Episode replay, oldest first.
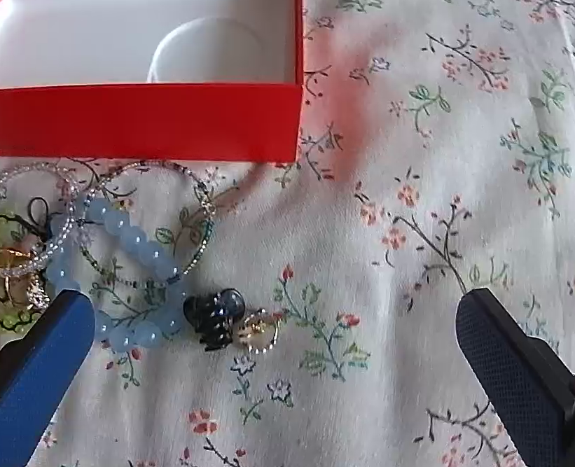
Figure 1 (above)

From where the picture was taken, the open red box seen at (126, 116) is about 164 millimetres away.
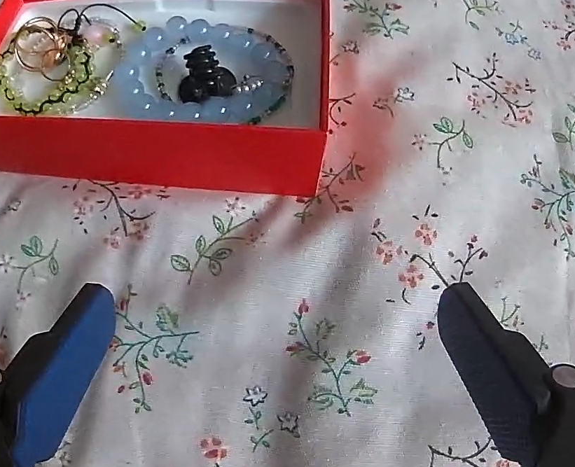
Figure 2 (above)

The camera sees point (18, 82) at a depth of 178 millimetres.
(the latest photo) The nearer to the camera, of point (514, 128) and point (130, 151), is point (130, 151).
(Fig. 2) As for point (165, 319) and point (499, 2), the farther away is point (499, 2).
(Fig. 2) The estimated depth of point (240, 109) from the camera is 175 millimetres.
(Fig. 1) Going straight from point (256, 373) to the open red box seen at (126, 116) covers 119 millimetres.
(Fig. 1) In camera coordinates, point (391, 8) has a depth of 230 millimetres.
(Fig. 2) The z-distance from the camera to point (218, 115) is 172 millimetres.
